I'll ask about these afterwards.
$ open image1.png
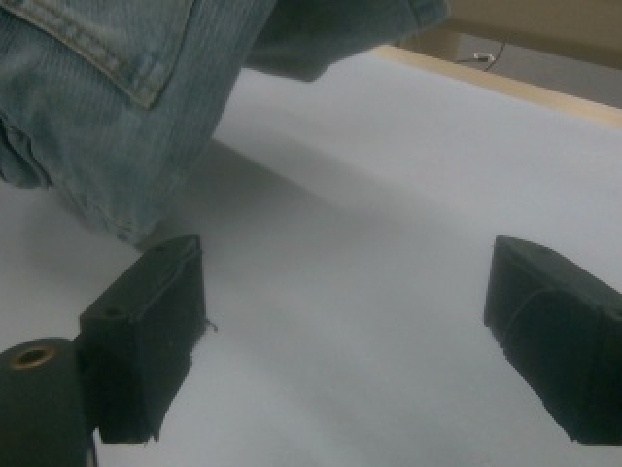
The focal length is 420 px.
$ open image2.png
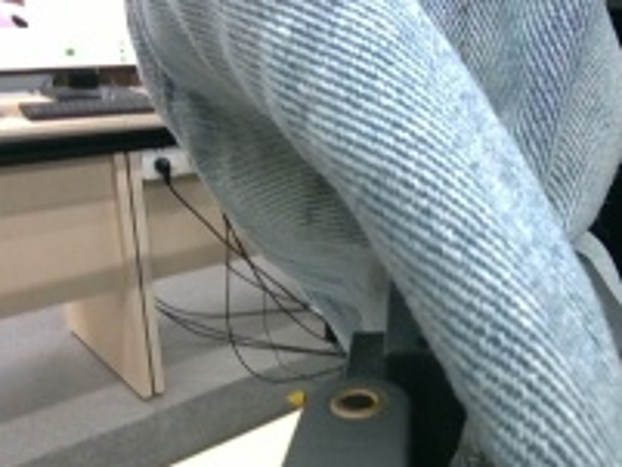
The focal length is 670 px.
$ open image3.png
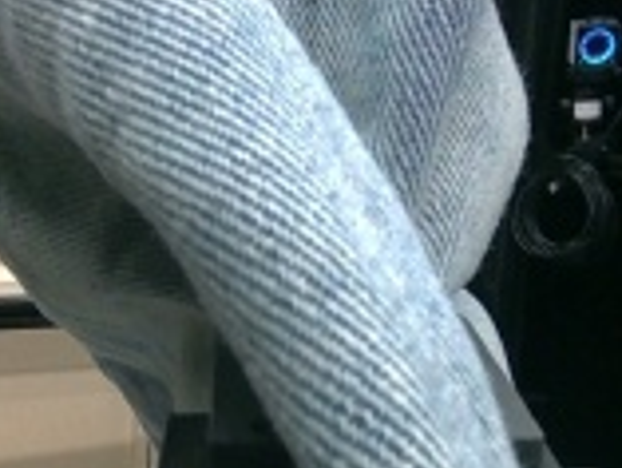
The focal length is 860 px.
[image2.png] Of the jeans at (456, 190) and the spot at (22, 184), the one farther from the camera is the spot at (22, 184).
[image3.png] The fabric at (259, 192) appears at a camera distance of 0.069 m.
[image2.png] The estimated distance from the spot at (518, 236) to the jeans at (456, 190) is 0.008 m.
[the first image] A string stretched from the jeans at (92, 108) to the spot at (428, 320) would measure 0.184 m.
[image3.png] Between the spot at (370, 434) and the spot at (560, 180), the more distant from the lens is the spot at (560, 180).
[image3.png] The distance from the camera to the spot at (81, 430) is 1.722 m.
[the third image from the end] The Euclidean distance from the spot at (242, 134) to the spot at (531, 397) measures 0.267 m.
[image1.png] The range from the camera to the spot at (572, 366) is 0.075 m.
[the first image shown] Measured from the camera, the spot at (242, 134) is 0.343 m away.
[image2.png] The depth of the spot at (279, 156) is 0.106 m.
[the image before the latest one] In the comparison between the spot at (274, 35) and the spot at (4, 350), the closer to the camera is the spot at (274, 35).
